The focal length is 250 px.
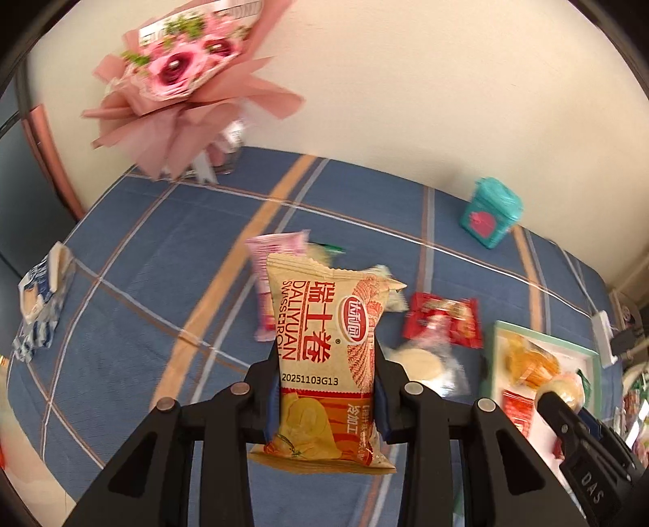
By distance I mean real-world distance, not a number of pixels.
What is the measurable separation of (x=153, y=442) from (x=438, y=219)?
411 mm

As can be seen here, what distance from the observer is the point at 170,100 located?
0.192 m

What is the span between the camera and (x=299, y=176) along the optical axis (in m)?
0.385

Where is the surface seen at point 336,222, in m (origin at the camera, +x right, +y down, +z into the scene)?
(0.017, -0.076, 0.331)

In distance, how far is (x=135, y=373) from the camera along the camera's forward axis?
0.201 m

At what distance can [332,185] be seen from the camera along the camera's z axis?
377mm

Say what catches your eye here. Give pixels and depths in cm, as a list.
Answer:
- tan Swiss roll packet (325, 361): 8.6 cm

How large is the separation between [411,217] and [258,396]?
341mm

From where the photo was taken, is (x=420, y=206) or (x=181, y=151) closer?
(x=181, y=151)

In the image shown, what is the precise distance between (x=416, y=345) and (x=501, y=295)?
181mm

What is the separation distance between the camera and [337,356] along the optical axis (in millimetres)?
86

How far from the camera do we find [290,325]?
93 millimetres

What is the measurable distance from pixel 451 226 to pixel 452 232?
0.53 inches

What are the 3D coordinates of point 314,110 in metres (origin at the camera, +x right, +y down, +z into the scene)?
(-0.016, -0.288, 0.355)

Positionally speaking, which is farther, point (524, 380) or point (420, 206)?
point (420, 206)

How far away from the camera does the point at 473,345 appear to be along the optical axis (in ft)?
0.682

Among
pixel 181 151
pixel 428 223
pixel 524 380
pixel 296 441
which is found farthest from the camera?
pixel 428 223

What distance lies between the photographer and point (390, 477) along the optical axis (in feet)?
0.567
